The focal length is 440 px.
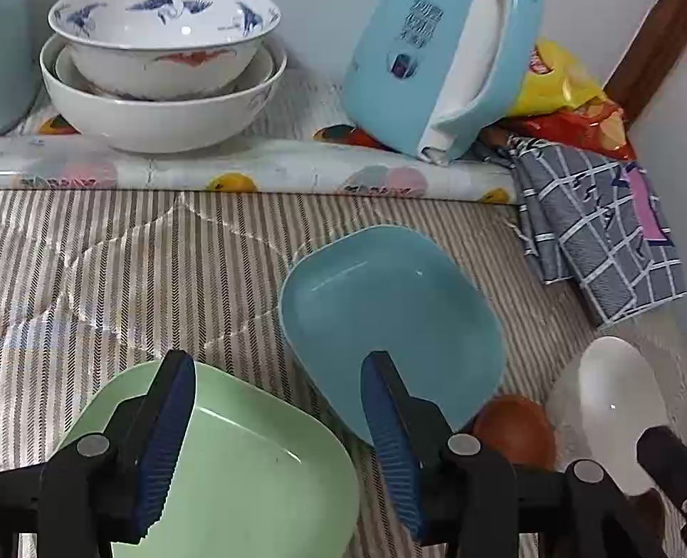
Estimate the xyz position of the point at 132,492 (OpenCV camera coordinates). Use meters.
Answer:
(-0.036, 0.040, 0.066)

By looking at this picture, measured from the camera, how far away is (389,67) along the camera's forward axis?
13.65 inches

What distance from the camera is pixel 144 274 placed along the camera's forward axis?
261mm

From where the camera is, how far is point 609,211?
415 millimetres

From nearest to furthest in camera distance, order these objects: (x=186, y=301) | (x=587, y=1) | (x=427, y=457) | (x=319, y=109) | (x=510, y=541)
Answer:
(x=510, y=541), (x=427, y=457), (x=186, y=301), (x=319, y=109), (x=587, y=1)

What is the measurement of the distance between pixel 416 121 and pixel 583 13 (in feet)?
1.230

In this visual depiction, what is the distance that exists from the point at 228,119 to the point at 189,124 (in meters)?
0.029

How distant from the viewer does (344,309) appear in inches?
11.38

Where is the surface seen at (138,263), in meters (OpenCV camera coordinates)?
(-0.133, -0.009, 0.263)

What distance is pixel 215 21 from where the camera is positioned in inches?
13.17

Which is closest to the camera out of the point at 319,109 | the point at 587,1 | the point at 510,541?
the point at 510,541

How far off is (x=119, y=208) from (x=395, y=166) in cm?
22.0

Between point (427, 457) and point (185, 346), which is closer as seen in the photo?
point (427, 457)

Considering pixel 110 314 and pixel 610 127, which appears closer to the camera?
pixel 110 314

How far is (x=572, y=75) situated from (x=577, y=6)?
13.9 centimetres

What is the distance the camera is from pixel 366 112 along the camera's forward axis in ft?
1.278

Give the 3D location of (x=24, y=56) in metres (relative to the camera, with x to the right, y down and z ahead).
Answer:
(-0.258, -0.184, 0.255)

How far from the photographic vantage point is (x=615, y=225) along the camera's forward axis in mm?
418

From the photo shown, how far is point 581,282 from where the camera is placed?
1.176ft

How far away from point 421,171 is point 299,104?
0.143 m

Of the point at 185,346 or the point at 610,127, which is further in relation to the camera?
the point at 610,127

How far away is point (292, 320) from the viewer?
0.263 m

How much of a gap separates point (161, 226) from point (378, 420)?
233 millimetres
